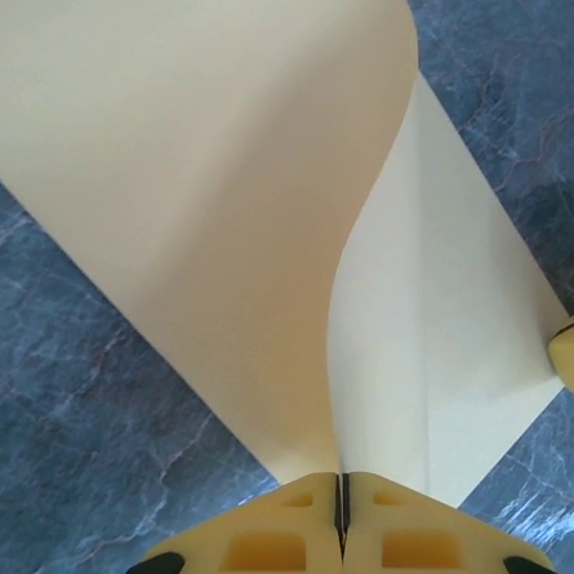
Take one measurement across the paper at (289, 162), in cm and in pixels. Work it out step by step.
Actual size ≈ 9.7 cm
Edge pixels: (125, 314), (415, 46)
Size in pixels = √((415 - 125)² + (314 - 46)²) = 395 px
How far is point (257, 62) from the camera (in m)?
0.12
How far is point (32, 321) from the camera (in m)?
0.10
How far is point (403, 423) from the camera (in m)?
0.13
